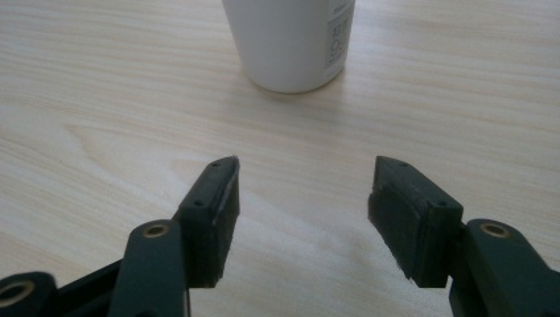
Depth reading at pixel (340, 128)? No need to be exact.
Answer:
Roughly 167 mm from the viewpoint.
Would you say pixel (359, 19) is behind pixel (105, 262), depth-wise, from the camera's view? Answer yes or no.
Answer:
Yes.
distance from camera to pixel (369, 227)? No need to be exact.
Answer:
Looks like 137 mm.
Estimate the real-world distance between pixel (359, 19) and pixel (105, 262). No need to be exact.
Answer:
Best guess: 227 mm.
